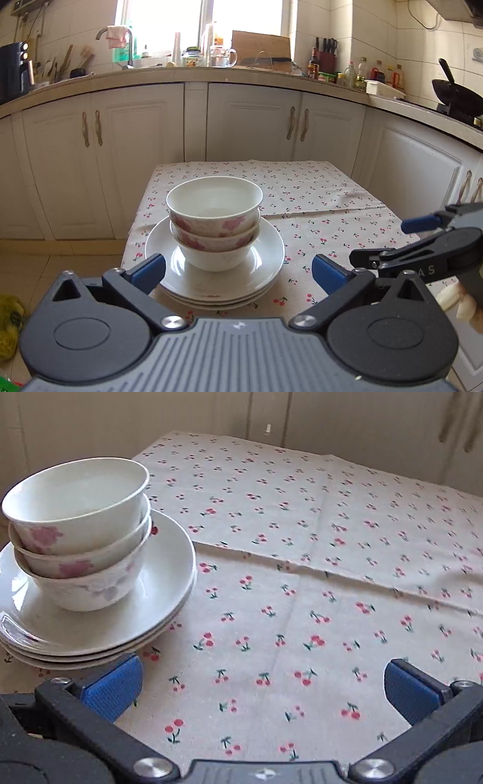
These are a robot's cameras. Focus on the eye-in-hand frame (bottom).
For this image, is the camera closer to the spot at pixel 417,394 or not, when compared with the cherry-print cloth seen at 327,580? no
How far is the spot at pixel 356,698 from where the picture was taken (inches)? roughly 10 in
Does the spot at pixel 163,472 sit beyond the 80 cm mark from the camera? no
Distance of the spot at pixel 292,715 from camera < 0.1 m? no
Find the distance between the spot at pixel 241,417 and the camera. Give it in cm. roughly 80 cm
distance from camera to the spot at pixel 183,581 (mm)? roughly 286 mm
